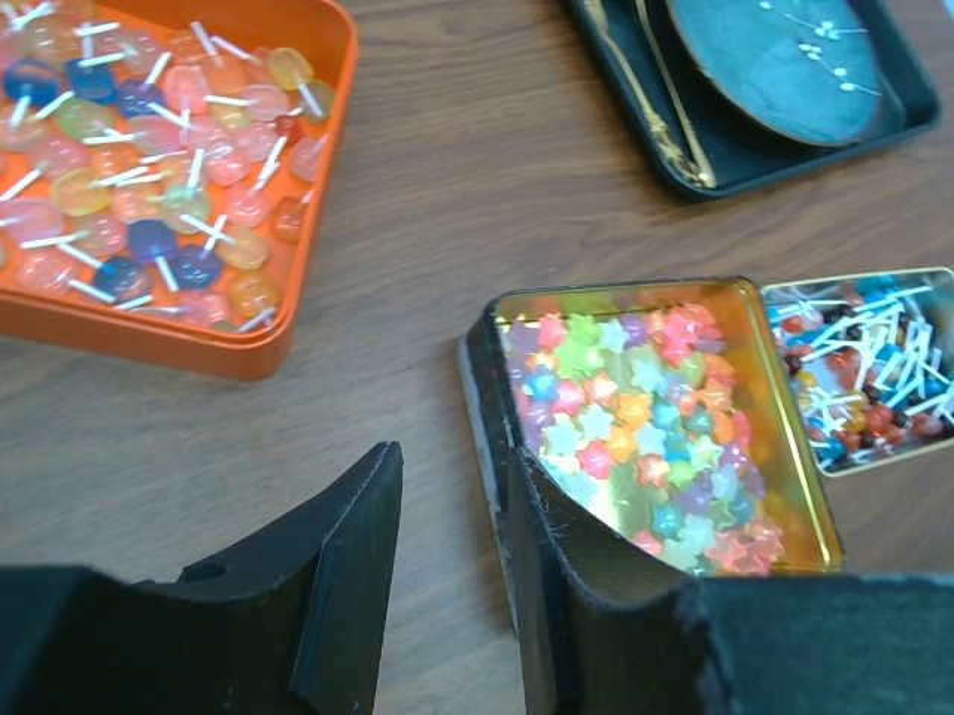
Estimate the left/right move needed to align the gripper with the orange tray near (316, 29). A rough figure will do. Don't use digits.
left: eight centimetres
Along the gripper's forward direction, how far do the fingertips have left to the orange tray? A rough figure will do. Don't use digits.
twenty-five centimetres
